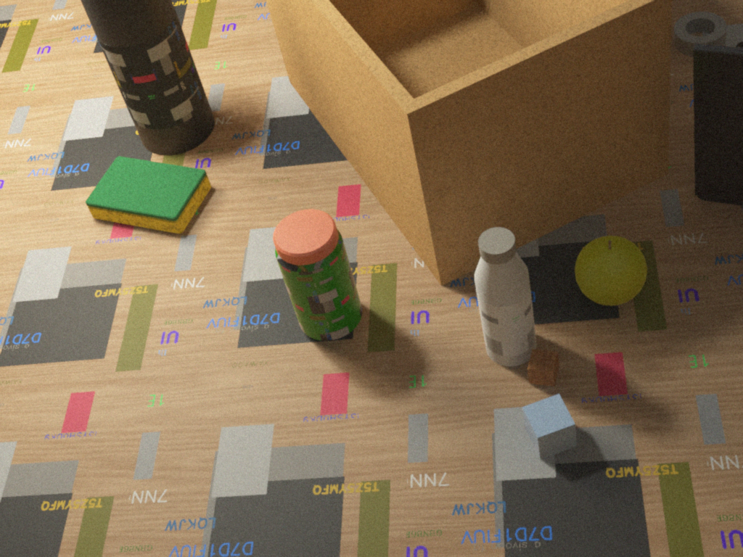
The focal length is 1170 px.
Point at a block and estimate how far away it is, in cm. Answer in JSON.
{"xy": [549, 426], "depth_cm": 96.3}
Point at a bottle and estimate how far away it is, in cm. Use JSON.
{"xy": [504, 299], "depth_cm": 98.0}
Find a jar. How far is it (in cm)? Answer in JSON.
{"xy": [317, 274], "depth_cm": 103.0}
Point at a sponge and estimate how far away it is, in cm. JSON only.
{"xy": [149, 194], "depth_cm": 124.9}
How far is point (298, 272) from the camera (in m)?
1.028
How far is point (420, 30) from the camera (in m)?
1.391
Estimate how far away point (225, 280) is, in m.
1.183
